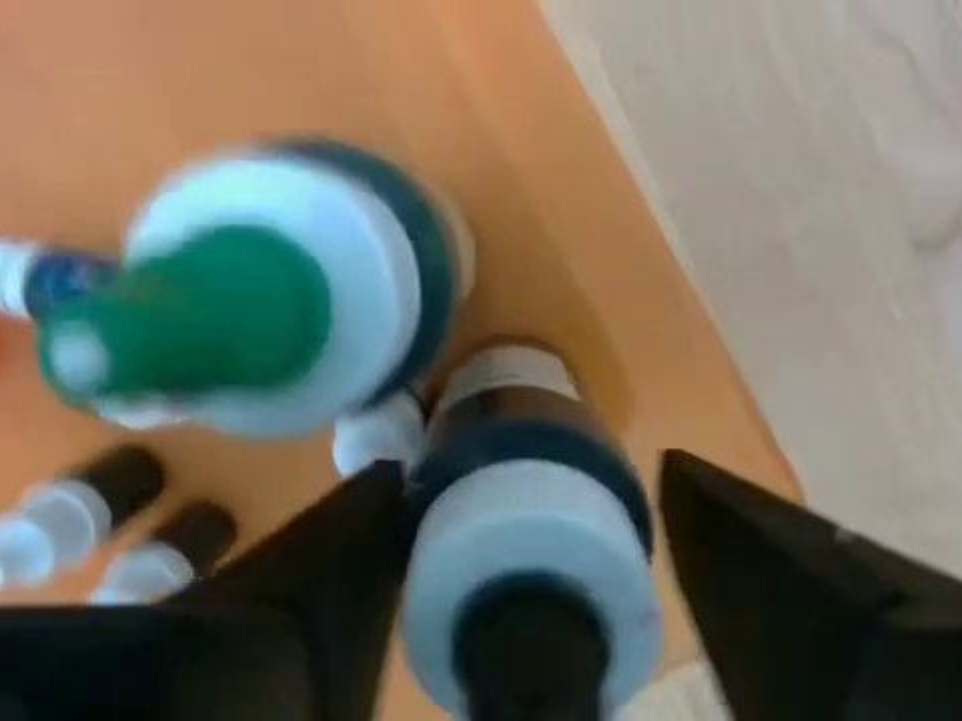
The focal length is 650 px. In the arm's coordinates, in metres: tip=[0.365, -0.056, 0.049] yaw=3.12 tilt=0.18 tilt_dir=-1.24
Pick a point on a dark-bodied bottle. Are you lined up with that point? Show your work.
Dark-bodied bottle: pixel (524, 531)
Going straight down, the gripper lands at: (536, 473)
Gap right in the image ≈ -0.003 m
Gap up in the image ≈ 0.009 m, after correcting for the viewing angle (in raw pixels, the point is below the landing spot)
Image right, in the arm's axes = (cos(yaw), sin(yaw)) = (cos(3.12), sin(3.12)) = (-1.000, 0.022)
Image up, in the arm's axes = (-sin(yaw), cos(yaw)) = (-0.022, -1.000)
Move = gap right × image right + gap up × image up = -0.003 × (-1.000, 0.022) + 0.009 × (-0.022, -1.000) = (0.003, -0.009) m
New position = tip + move = (0.365, -0.056) + (0.003, -0.009) = (0.368, -0.065) m
Length of the move = √(0.003² + (-0.009)²) = 0.009 m
Lined up (within 0.02 m)? 0.009 < 0.02, so yes
